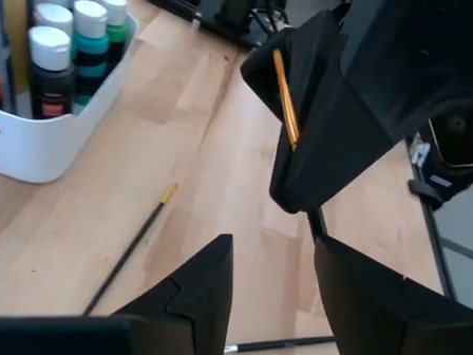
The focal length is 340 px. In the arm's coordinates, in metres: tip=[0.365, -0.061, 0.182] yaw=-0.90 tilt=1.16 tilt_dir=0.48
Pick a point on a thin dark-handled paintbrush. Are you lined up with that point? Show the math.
Thin dark-handled paintbrush: pixel (171, 190)
Spot straight below the gripper: below the image
Offset right in the image ≈ -0.019 m
Offset up in the image ≈ 0.181 m
Image right, in the arm's axes = (cos(yaw), sin(yaw)) = (cos(-0.90), sin(-0.90)) = (0.622, -0.783)
Image up, in the arm's axes = (-sin(yaw), cos(yaw)) = (0.783, 0.622)
Move = offset right × image right + offset up × image up = -0.019 × (0.622, -0.783) + 0.181 × (0.783, 0.622) = (0.130, 0.127) m
Target = tip + move = (0.365, -0.061) + (0.130, 0.127) = (0.495, 0.066) m
Length of the move = √(0.130² + 0.127²) = 0.182 m
Lined up (within 0.02 m)? 0.182 ≥ 0.02, so no
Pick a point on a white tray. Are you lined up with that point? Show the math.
White tray: pixel (30, 152)
Spot straight below the gripper: below the image
Offset right in the image ≈ -0.134 m
Offset up in the image ≈ 0.141 m
Image right, in the arm's axes = (cos(yaw), sin(yaw)) = (cos(-0.90), sin(-0.90)) = (0.622, -0.783)
Image up, in the arm's axes = (-sin(yaw), cos(yaw)) = (0.783, 0.622)
Move = offset right × image right + offset up × image up = -0.134 × (0.622, -0.783) + 0.141 × (0.783, 0.622) = (0.027, 0.193) m
Target = tip + move = (0.365, -0.061) + (0.027, 0.193) = (0.392, 0.132) m
Length of the move = √(0.027² + 0.193²) = 0.195 m
Lined up (within 0.02 m)? 0.195 ≥ 0.02, so no
